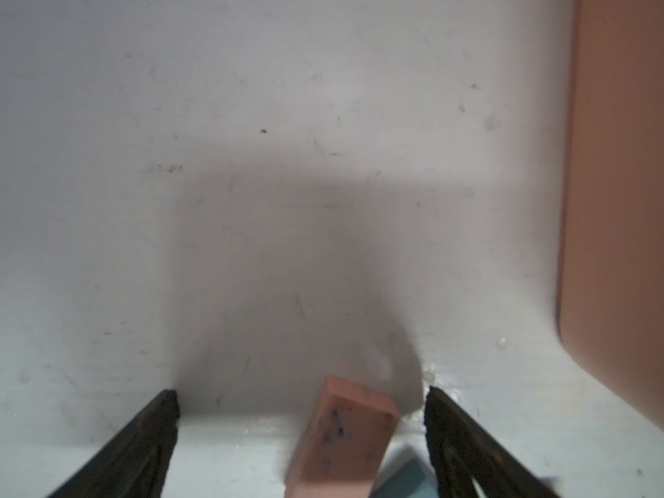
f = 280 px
In the tool frame, the blue eraser at pixel (x=412, y=483)'s up/down displacement from the approach line is 23 millimetres down.
In the end effector's own frame, reaching the pink speckled eraser at pixel (x=340, y=452) takes a move of 13 millimetres to the right, 8 millimetres down and 11 millimetres back.
With respect to the gripper tips, the lateral displacement of the blue eraser at pixel (x=412, y=483) is 39 millimetres to the right.
